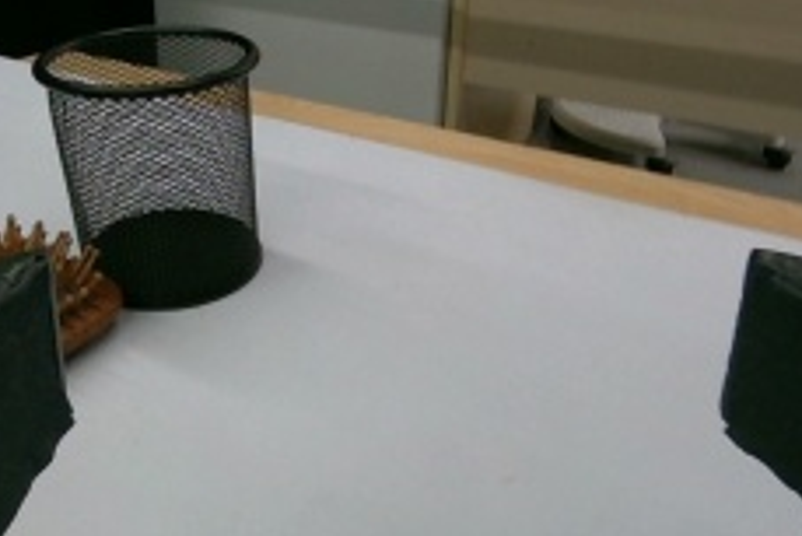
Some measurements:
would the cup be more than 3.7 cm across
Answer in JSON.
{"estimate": true}
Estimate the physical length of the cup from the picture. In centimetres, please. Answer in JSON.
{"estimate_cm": 12.7}
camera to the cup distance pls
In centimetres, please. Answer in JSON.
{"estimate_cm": 29.1}
